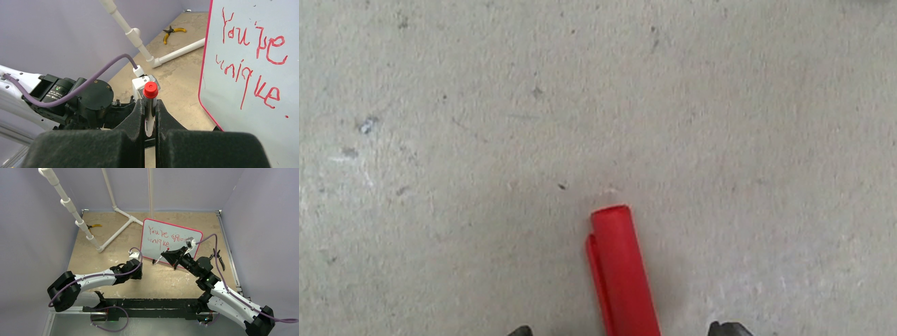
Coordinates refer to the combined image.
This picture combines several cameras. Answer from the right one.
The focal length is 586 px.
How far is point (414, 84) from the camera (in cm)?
14.8
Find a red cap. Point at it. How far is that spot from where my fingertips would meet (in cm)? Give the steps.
Where the fingertips would meet: at (631, 332), depth ≈ 14.8 cm
Red cap: at (623, 277), depth ≈ 15.7 cm
Forward = object depth - fingertip depth = 15.7 - 14.8 = 0.9 cm
Right of the fingertips ≈ -0.3 cm
Down from the fingertips ≈ -1.3 cm
Straight-line distance = √(forward² + right² + down²) = √(0.9² + (-0.3)² + (-1.3)²) = 1.6 cm
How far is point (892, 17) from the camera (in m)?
0.173
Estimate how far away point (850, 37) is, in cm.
17.1
